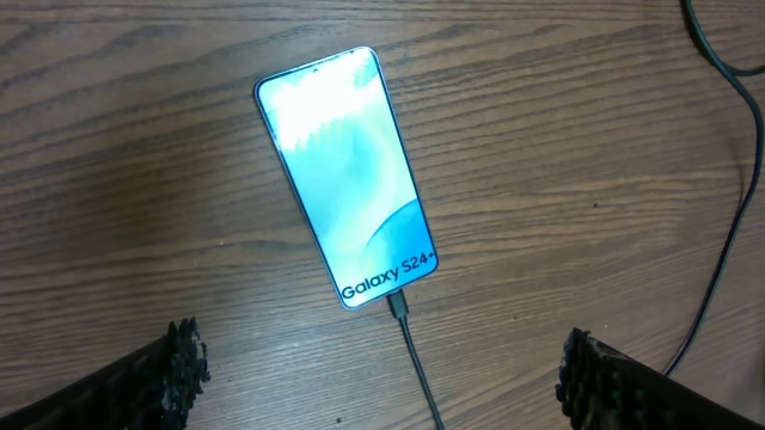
1. Please tell me how far I should go up or down in the gripper frame to center on the phone near [325, 105]. No need to be exact.
Up 3 cm
2. Relative to my gripper, is the phone near [325, 105] on the left or the right?
Left
3. If the hand keeps moving straight where it points, how far until the fingertips are level with the phone near [325, 105]? No need to be exact.
16 cm
